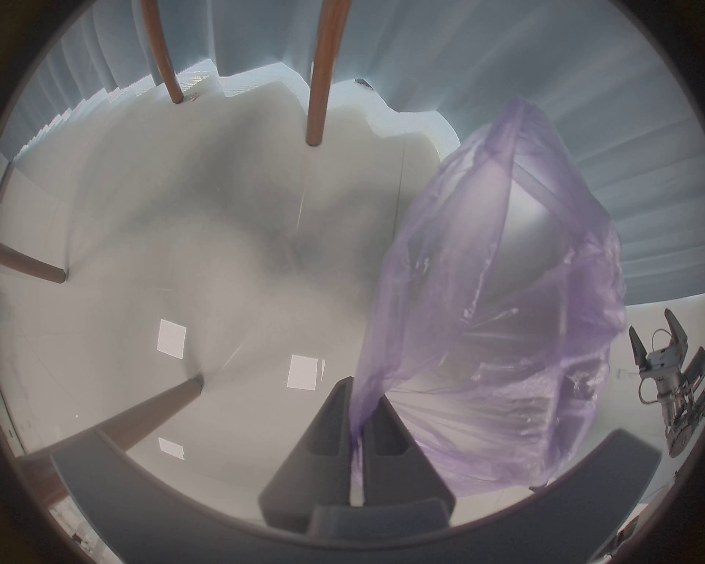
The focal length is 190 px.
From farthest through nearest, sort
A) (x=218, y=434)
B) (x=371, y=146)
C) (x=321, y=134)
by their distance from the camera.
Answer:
(x=371, y=146), (x=321, y=134), (x=218, y=434)

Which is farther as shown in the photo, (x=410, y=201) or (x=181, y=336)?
(x=410, y=201)

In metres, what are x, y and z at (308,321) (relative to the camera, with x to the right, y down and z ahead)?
(-0.060, 0.052, 0.253)

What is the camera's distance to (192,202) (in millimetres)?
218

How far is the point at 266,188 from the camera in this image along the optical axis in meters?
0.253

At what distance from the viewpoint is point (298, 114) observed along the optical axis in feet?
0.910

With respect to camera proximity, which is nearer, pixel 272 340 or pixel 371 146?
pixel 272 340

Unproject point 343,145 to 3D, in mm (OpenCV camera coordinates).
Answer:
(-16, -248, 299)

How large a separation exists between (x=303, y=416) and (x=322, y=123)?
1.396 ft

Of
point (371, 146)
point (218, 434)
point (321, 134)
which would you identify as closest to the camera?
point (218, 434)

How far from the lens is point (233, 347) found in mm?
216

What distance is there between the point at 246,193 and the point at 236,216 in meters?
0.040

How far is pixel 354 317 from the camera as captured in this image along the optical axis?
273mm

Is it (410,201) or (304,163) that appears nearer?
(304,163)

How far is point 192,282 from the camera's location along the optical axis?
0.697 feet

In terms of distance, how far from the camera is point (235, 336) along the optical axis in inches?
8.65

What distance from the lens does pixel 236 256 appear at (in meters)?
0.235

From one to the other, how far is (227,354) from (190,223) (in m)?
0.192

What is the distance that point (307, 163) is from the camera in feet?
0.904

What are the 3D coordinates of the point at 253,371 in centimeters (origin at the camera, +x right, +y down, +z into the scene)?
(-12.8, 11.5, 21.7)

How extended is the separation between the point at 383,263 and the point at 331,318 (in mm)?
116

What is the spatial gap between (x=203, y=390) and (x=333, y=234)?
0.286 metres

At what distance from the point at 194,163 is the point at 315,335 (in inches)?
13.23
